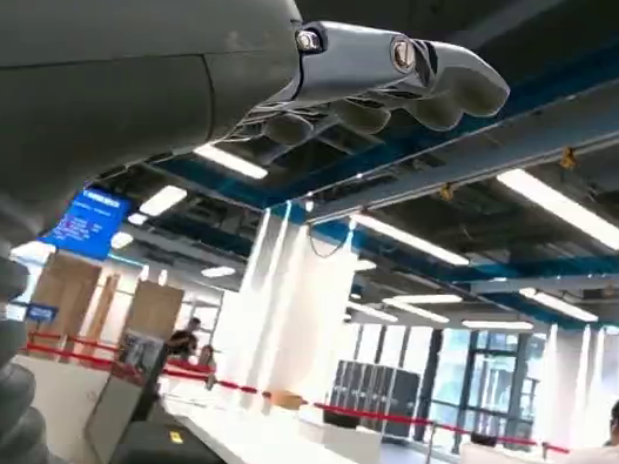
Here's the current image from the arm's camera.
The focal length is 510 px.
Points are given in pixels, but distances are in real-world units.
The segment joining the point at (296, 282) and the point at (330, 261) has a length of 0.38 metres.
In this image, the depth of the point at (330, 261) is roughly 4.56 metres.
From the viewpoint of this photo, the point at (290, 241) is 4.59 metres away.
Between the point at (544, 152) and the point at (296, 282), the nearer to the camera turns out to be the point at (544, 152).
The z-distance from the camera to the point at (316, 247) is 4.54 metres.
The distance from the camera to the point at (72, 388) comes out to 1.45 metres.
